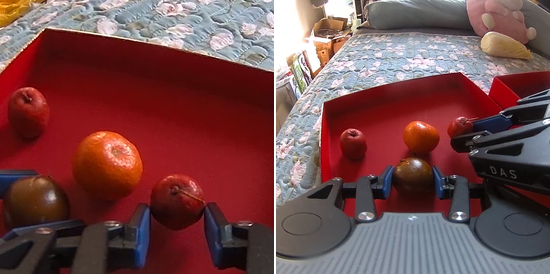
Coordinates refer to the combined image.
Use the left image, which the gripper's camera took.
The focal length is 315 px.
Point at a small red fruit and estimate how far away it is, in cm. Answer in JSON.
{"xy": [178, 201], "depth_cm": 13.5}
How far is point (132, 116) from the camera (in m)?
0.230
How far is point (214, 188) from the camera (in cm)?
19.4
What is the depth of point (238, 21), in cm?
31.8
